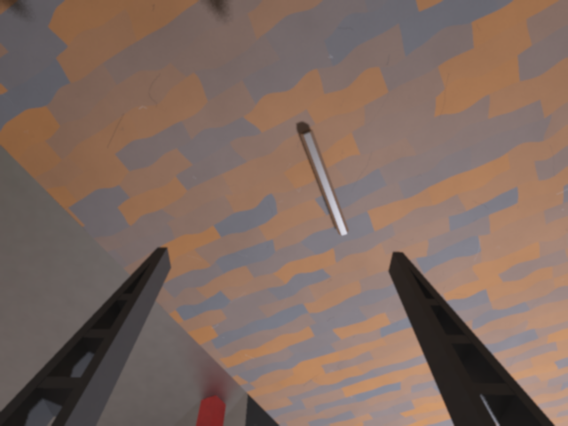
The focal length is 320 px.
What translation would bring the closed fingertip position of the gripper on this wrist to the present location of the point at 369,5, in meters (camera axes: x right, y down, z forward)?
(0.043, -0.118, 0.044)

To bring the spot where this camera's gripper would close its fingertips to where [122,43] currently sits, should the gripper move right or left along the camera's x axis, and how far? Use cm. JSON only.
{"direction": "left", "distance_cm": 8.1}

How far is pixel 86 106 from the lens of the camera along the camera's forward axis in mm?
177

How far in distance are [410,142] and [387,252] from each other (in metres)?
0.082

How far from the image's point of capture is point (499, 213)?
21.6cm

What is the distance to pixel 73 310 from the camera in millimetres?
1146

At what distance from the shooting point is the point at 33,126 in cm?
18.2

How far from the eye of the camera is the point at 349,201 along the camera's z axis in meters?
0.210

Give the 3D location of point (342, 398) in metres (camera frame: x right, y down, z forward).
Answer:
(0.059, 0.189, 0.323)

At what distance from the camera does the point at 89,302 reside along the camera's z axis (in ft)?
3.699

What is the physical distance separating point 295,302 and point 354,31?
19.0cm

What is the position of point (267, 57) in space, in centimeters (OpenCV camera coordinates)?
(-0.9, -8.1, 16.6)

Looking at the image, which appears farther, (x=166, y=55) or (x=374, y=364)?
(x=374, y=364)

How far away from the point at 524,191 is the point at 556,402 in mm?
277

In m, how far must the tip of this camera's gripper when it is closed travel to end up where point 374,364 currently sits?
0.238

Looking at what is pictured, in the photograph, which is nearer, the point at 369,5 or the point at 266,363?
the point at 369,5

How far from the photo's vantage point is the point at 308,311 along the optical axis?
26.0cm

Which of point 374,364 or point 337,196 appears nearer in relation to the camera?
point 337,196

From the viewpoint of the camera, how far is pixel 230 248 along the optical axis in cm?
22.7

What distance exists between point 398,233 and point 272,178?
0.098m

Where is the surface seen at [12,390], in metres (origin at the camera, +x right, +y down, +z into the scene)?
(-1.176, 0.772, 1.381)

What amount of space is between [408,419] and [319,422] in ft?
0.315

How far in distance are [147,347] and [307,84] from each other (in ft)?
4.434

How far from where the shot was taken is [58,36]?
0.526 ft

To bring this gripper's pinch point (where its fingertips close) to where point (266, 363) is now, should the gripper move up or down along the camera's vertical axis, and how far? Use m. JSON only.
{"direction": "down", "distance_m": 0.122}
